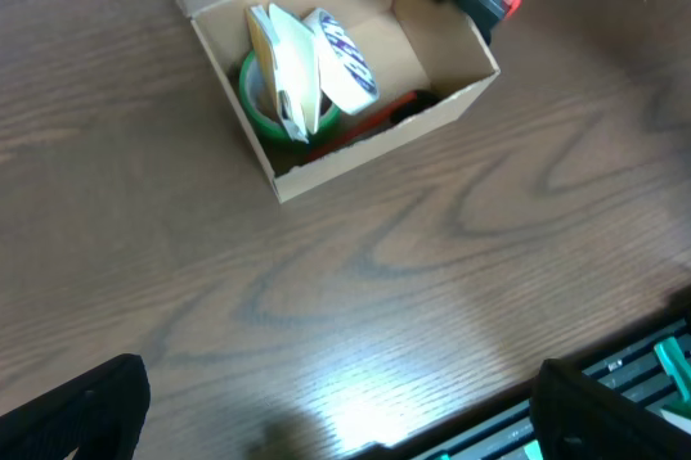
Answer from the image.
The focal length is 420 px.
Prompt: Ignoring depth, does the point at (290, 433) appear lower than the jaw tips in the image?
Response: Yes.

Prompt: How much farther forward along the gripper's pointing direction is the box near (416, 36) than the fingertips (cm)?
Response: ~37.1 cm.

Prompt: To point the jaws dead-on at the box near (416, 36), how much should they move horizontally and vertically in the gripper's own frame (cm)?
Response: 7.5 cm right and 6.5 cm up.

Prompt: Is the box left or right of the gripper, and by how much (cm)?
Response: 7.5 cm right.

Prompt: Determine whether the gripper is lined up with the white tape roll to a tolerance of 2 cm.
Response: No.

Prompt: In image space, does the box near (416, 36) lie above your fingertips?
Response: Yes.

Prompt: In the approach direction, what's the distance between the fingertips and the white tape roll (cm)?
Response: ~27.5 cm.

